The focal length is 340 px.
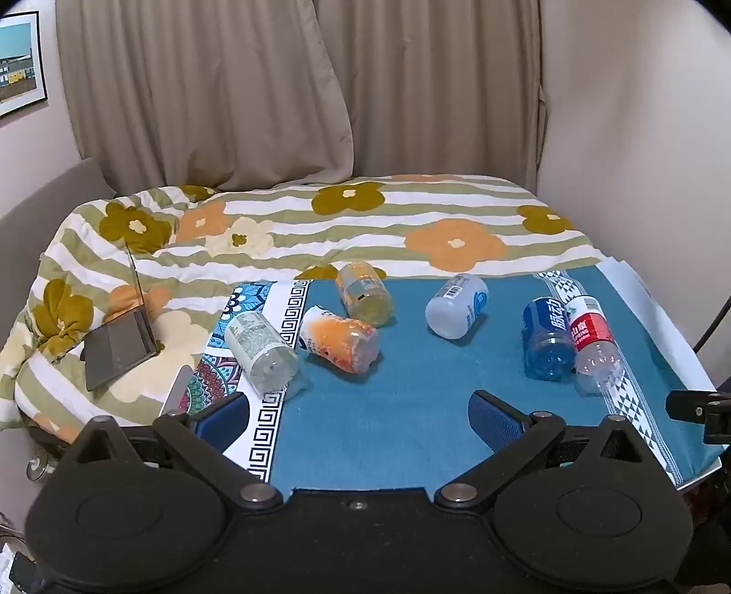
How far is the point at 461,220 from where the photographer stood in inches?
40.99

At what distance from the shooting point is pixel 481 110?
1.27 m

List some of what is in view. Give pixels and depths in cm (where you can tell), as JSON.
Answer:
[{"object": "half-open laptop", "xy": [124, 338], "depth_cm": 73.8}, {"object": "blue cup", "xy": [548, 338], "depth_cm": 34.1}, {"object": "clear white-label cup", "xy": [261, 350]}, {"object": "red-label cup", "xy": [594, 338], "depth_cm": 33.4}, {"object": "orange cup", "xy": [341, 341], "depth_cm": 37.4}, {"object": "yellow cup", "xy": [366, 293], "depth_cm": 42.6}]

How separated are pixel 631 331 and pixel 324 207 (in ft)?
3.34

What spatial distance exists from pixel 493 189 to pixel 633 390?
110.6 centimetres

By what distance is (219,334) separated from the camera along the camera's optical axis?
1.527 ft

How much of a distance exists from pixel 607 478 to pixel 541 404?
0.34m

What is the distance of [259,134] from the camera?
128.9 cm

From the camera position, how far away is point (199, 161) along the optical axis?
54.25 inches

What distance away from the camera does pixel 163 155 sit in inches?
50.51

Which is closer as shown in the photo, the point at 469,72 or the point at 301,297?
the point at 301,297

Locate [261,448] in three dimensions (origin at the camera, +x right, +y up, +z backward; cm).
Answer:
(-10.4, -14.0, -33.5)

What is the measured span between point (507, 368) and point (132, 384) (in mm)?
741

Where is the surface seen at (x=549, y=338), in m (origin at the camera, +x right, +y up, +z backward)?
(0.214, -0.024, -0.341)

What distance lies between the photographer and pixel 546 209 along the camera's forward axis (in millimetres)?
1081

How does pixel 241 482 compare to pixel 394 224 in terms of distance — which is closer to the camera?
pixel 241 482

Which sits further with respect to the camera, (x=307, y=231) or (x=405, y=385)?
(x=307, y=231)

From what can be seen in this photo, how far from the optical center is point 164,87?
3.479 feet
